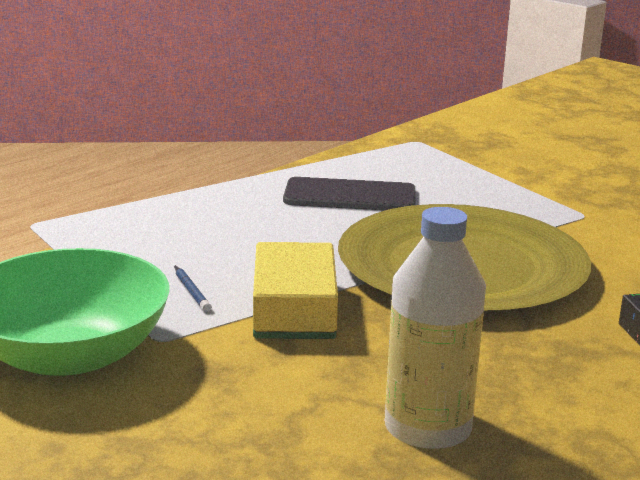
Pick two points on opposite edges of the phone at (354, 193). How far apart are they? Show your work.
True size ≈ 14.0 cm
Endpoints: (285, 190), (415, 197)
Size in pixels = sqrt((415 - 285)^2 + (197 - 190)^2) = 130 px
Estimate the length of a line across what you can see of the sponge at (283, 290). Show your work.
True size ≈ 6.9 cm
Endpoints: (253, 290), (337, 290)
Size in pixels = 337 - 253 = 84 px
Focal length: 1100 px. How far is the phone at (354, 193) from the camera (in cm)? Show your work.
Distance from the camera = focal length * true size / size in pixels = 1100 * 14.0 / 130 = 118.5 cm
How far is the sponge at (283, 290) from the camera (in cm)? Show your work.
Distance from the camera = focal length * true size / size in pixels = 1100 * 6.9 / 84 = 90.4 cm
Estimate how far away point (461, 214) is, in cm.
73.7
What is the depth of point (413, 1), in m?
3.71
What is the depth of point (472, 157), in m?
1.33
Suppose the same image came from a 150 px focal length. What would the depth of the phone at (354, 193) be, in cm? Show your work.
Distance from the camera = focal length * true size / size in pixels = 150 * 14.0 / 130 = 16.2 cm
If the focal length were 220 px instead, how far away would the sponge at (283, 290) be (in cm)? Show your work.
Distance from the camera = focal length * true size / size in pixels = 220 * 6.9 / 84 = 18.1 cm
